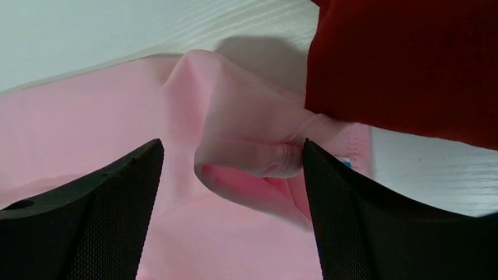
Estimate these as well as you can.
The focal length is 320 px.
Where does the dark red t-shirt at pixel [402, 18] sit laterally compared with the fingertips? Roughly 68 mm to the right.
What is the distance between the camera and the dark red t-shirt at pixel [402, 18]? Roughly 126 mm from the viewpoint.
